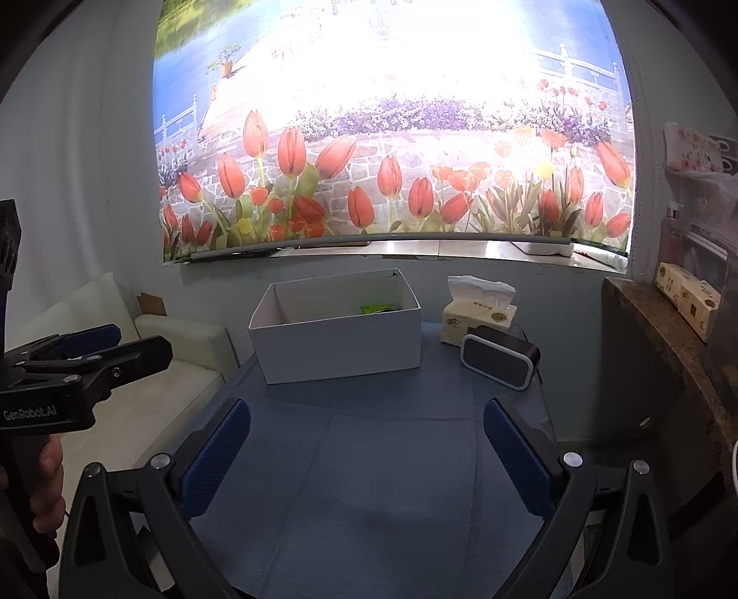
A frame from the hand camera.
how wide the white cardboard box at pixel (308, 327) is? Close to 283 mm.
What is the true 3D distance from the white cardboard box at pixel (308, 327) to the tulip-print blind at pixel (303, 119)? Around 505 mm.
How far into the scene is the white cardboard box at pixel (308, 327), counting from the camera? Estimated at 448 mm.
